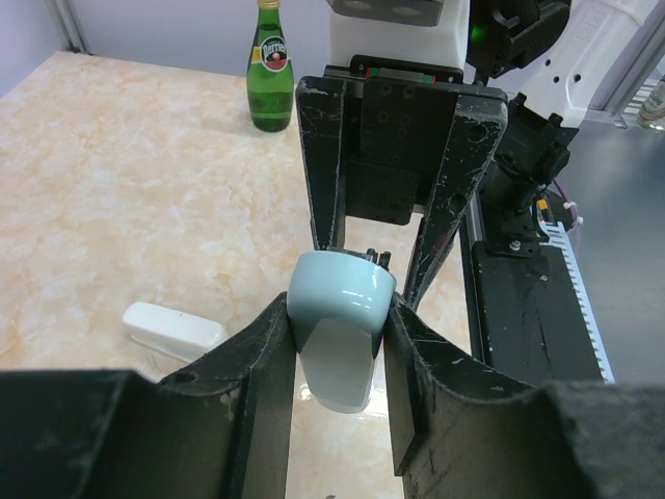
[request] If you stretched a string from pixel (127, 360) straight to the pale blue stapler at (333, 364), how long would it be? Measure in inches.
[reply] 13.0 inches
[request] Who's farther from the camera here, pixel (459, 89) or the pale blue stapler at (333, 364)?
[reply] pixel (459, 89)
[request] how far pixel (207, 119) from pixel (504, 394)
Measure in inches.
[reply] 26.4 inches
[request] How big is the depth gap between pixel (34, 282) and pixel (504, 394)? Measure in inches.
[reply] 15.2 inches
